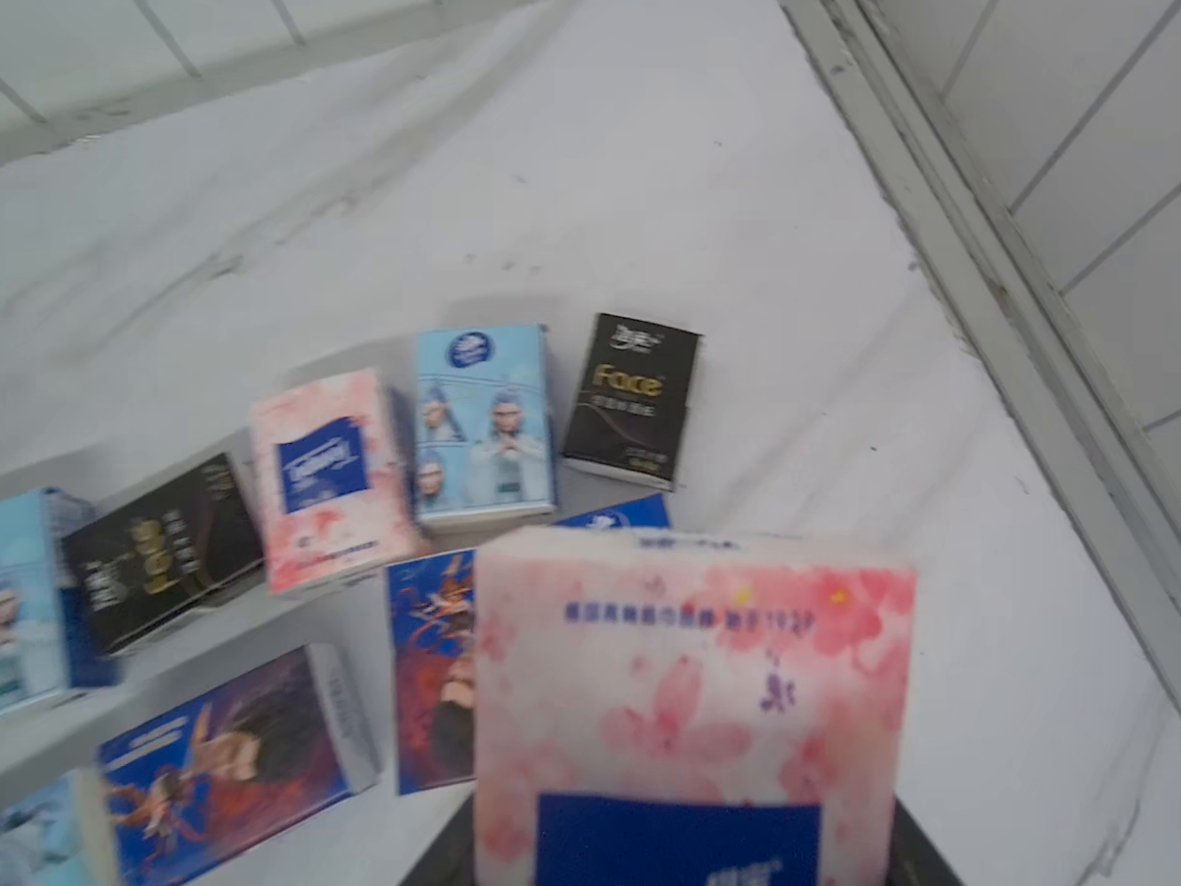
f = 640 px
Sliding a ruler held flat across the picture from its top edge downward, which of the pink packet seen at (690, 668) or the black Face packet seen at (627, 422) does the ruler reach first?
the black Face packet
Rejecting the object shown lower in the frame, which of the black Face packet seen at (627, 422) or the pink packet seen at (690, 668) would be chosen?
the black Face packet
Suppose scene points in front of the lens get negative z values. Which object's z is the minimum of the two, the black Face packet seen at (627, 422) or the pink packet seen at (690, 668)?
the black Face packet
